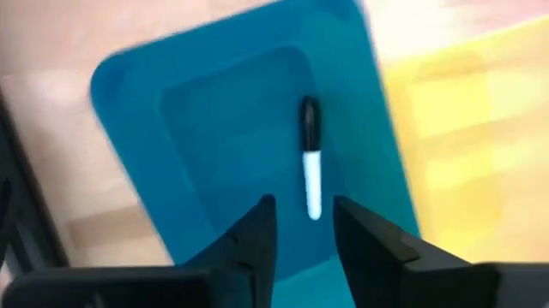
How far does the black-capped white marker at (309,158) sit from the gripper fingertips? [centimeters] About 9.5 cm.
